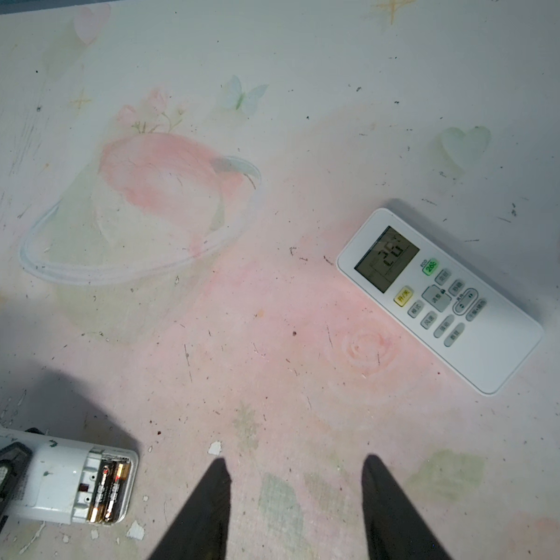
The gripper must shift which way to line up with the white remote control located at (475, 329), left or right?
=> Relative to my fingers, the white remote control is on my right.
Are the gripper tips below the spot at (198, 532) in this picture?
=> No.
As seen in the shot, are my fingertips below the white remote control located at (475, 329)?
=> Yes.
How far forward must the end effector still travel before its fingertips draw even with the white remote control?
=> To be level with the white remote control, the gripper must still advance 0.108 metres.
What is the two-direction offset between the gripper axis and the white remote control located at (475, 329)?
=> Aligning the claw with the white remote control located at (475, 329) in the tool frame takes 0.120 metres right and 0.023 metres down.
